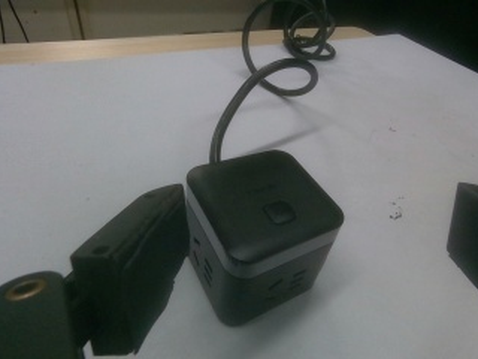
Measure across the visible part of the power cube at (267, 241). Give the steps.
Actual size ≈ 7.8 cm
Edge pixels: (228, 162), (295, 295)
Size in pixels = sqrt((295 - 228)^2 + (295 - 162)^2) = 149 px
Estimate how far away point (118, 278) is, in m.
0.057
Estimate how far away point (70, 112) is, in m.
0.257
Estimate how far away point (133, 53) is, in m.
0.374
